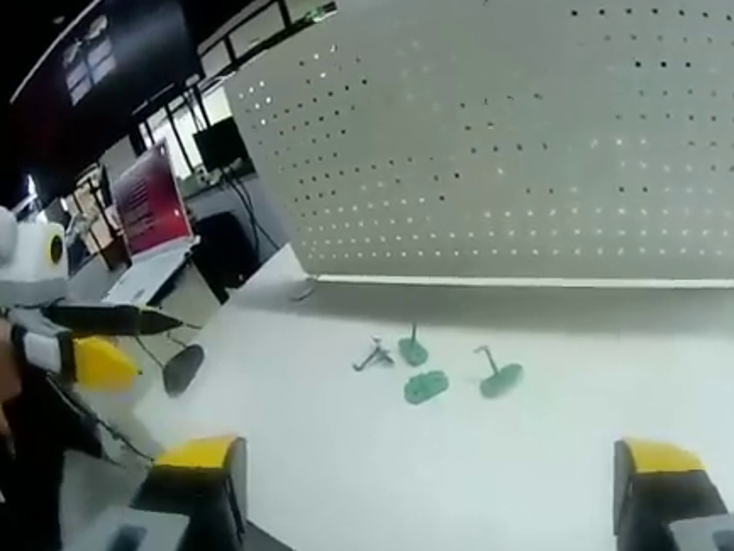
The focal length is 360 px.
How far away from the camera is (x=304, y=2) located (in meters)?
3.100

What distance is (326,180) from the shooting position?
1.564 ft

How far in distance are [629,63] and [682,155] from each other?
104 millimetres

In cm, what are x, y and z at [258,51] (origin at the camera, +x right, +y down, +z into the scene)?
(-148.2, -277.7, 375.1)

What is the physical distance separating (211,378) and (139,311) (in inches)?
9.70

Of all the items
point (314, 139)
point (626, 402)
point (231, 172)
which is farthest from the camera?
point (231, 172)

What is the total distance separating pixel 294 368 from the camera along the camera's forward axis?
45.6 cm

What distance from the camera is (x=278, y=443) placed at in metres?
0.359

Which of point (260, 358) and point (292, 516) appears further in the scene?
point (260, 358)

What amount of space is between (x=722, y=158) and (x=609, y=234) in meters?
0.159

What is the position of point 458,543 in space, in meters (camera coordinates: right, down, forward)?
(0.060, 0.204, 0.210)

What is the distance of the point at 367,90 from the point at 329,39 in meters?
0.079

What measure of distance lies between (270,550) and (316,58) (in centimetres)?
52.0

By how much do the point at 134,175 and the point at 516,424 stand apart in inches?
37.55

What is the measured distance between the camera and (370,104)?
0.375 metres

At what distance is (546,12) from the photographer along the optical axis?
224 millimetres

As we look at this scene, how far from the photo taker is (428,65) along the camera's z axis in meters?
0.314

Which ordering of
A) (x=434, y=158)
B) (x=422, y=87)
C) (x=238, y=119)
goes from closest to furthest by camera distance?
1. (x=422, y=87)
2. (x=434, y=158)
3. (x=238, y=119)

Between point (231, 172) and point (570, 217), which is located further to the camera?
point (231, 172)

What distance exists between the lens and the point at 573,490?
0.204 meters

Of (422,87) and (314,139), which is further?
(314,139)

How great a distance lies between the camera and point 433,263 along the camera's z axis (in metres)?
0.476

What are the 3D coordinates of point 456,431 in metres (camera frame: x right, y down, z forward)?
(0.078, 0.142, 0.296)
